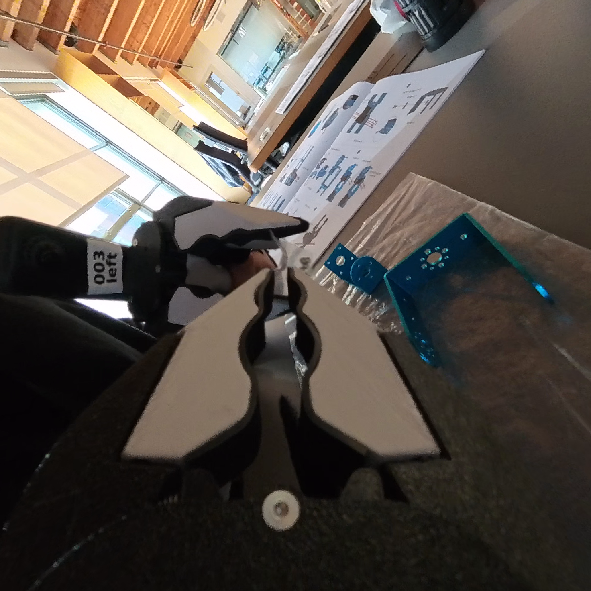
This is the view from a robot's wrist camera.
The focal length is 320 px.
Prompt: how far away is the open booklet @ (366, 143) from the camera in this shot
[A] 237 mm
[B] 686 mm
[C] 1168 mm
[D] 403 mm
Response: D

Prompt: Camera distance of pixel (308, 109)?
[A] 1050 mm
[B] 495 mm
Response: A

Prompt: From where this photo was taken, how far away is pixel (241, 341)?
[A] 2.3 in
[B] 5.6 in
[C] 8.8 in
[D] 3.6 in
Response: D

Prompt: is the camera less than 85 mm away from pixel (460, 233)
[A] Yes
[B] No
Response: B

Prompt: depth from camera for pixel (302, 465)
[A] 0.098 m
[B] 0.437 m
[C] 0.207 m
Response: C

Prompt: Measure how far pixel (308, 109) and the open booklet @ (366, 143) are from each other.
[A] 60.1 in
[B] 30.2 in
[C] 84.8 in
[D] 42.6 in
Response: B

